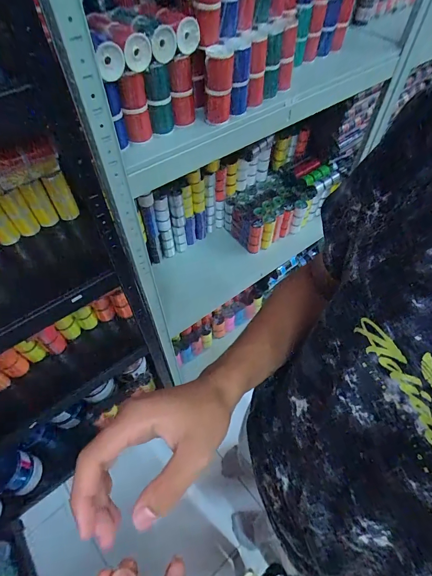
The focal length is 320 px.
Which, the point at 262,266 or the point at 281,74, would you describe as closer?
the point at 281,74

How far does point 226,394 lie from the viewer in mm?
291

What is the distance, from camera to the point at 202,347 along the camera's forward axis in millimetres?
1380

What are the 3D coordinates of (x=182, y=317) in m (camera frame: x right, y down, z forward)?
(-0.119, 0.106, 1.164)

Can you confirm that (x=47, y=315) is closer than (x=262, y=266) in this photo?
Yes

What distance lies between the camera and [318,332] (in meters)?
0.31

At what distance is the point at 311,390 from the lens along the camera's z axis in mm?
313

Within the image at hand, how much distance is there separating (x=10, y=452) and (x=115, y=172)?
40.17 inches

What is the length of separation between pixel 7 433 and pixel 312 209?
4.078 feet

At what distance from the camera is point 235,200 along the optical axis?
1.08 m

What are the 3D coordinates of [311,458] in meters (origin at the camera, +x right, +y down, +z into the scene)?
(0.090, 0.162, 0.309)

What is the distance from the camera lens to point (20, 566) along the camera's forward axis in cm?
100.7

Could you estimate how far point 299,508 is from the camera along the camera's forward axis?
12.82 inches

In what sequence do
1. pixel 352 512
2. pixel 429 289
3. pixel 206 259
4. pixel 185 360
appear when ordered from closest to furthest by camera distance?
pixel 429 289, pixel 352 512, pixel 206 259, pixel 185 360

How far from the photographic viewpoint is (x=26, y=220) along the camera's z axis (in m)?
0.67

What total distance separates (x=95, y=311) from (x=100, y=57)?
24.91 inches

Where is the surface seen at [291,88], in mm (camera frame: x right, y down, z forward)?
(149, -396, 645)

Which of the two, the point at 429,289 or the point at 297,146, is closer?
the point at 429,289

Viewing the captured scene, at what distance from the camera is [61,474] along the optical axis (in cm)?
121.0

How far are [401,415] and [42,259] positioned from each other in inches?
29.35

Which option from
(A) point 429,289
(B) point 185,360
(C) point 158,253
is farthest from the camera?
(B) point 185,360

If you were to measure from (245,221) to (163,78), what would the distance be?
60.2 cm

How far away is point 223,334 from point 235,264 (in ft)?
1.17
